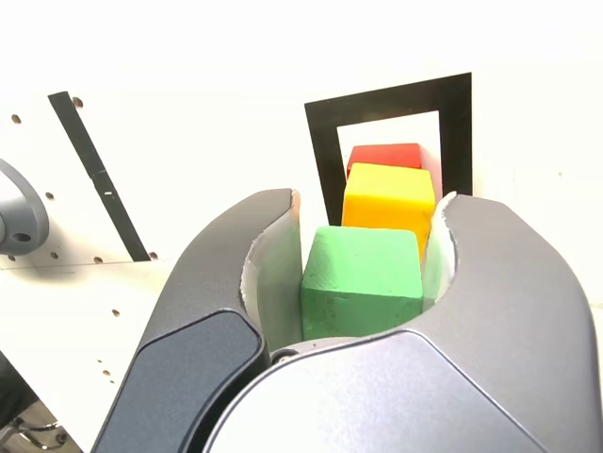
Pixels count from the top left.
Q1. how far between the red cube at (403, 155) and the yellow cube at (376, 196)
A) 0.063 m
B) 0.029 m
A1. A

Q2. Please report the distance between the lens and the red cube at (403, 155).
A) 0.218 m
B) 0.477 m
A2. A

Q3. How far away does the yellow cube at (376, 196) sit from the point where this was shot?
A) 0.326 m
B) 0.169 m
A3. B

